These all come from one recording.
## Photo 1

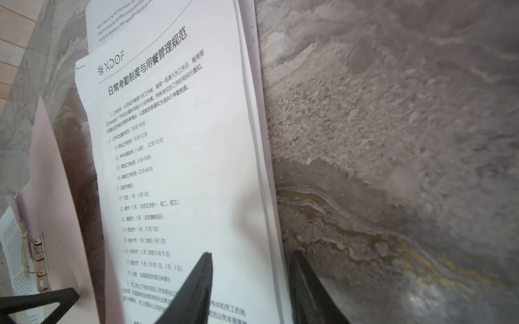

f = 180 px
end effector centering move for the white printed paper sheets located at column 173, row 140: Left by 2.2 inches / up by 1.4 inches.
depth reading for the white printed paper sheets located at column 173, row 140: 5.6 inches.
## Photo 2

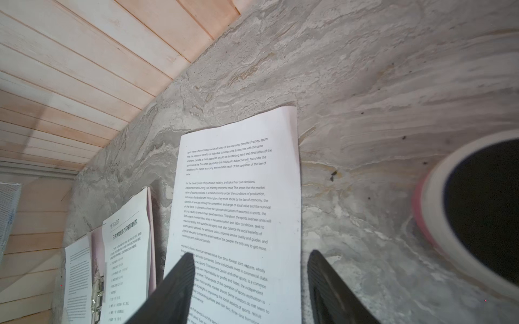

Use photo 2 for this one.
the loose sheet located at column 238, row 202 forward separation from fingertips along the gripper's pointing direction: 4.3 inches.
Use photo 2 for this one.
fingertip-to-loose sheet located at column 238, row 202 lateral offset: Left by 0.3 inches.
